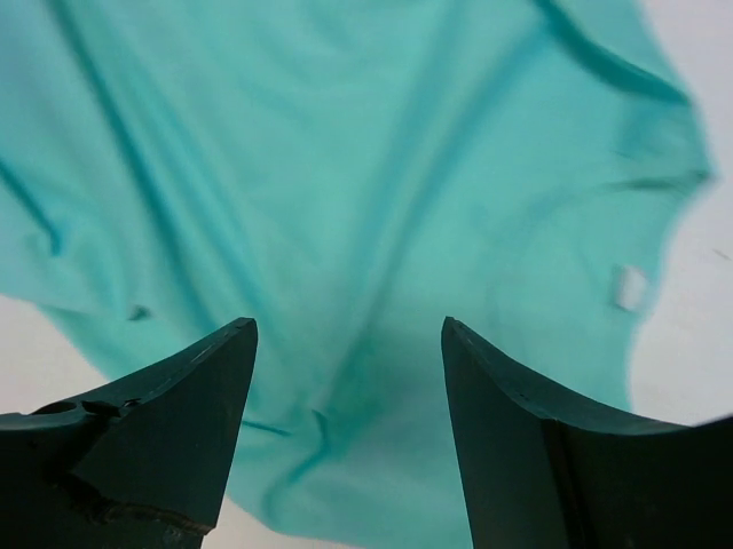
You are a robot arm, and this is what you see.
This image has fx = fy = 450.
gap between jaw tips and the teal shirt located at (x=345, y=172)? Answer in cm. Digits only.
15.8
